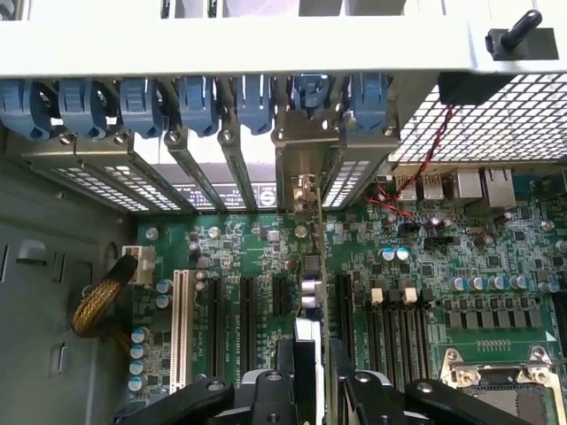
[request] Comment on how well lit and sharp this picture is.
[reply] The picture is bright and evenly lit, and most details are reasonably clear, though the resolution is low.
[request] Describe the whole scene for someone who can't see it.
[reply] This is a view down into an open computer case with a green circuit board full of slots and components. A row of blue clips runs along the metal frame at the top, and a black toggle switch is fixed at the upper right. Black gripper fingers reach in from the bottom, around a card standing upright near the middle.
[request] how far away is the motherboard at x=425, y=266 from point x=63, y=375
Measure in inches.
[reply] Measured in 3D, the distance from point x=63, y=375 to the motherboard at x=425, y=266 is 8.5 in.
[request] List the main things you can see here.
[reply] A green motherboard, a metal case, blue clips, expansion slots, an upright card, a black toggle switch, red wires, a bundled cable and black gripper fingers.
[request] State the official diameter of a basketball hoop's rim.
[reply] 18 inches (about 46 cm)
